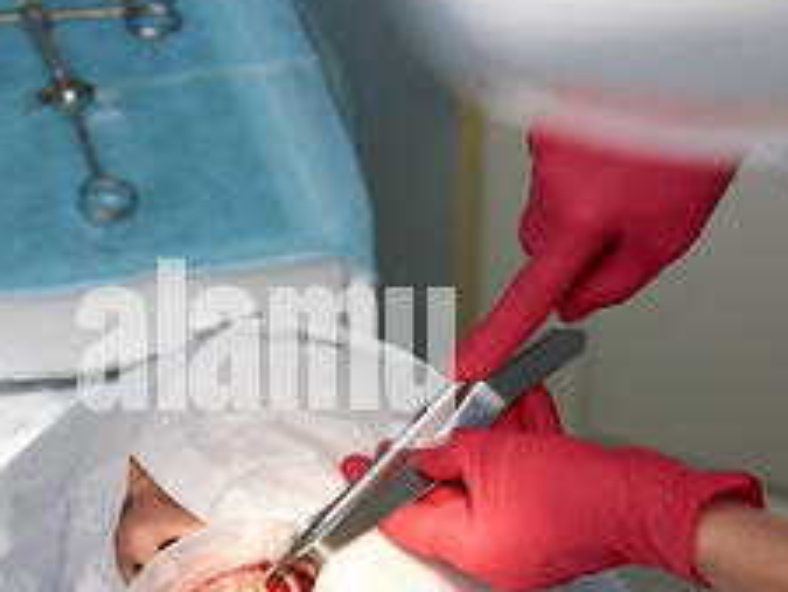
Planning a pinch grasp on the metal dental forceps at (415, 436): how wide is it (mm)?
roughly 26 mm

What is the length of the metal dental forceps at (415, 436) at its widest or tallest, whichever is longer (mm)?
roughly 173 mm

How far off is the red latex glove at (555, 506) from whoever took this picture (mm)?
roughly 1094 mm

